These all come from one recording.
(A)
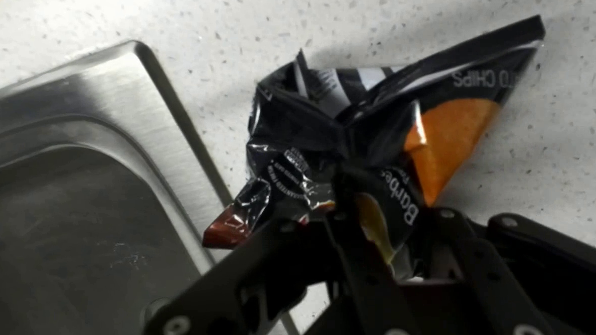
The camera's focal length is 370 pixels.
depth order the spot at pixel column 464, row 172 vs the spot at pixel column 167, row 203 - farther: spot at pixel column 167, row 203
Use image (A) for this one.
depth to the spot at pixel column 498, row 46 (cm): 12.3
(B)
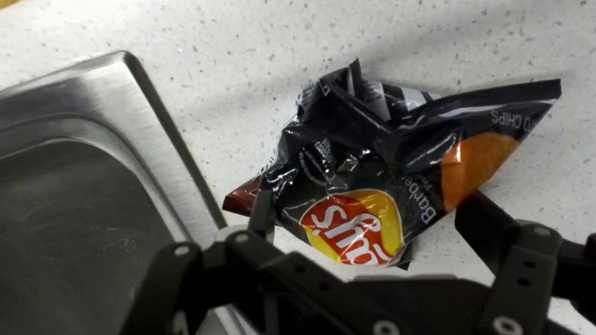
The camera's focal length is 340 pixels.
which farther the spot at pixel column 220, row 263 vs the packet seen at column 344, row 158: packet seen at column 344, row 158
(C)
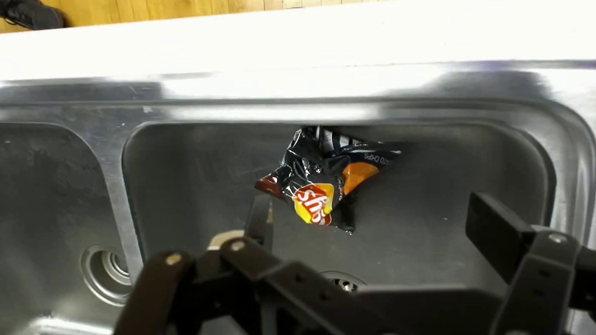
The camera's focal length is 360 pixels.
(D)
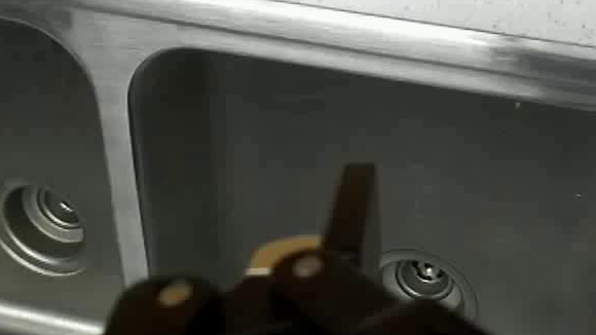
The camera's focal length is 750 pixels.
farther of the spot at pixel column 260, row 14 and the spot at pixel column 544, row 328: spot at pixel column 544, row 328
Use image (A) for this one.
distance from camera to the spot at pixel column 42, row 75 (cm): 20.2
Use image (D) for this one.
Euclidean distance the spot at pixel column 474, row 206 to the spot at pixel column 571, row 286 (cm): 10.9
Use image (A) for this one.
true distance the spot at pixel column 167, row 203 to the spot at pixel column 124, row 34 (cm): 10.1
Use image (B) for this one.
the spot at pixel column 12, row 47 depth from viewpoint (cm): 20.8
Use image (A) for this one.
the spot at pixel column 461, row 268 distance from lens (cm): 9.2
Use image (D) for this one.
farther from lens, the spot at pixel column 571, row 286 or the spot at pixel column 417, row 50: spot at pixel column 571, row 286
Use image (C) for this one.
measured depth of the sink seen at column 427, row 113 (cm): 25.1
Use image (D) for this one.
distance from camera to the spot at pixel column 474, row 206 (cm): 61.4
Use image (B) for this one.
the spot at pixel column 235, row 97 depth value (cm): 20.3
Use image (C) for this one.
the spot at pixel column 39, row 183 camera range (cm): 56.9
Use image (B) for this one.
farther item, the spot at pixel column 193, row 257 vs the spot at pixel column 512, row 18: spot at pixel column 512, row 18
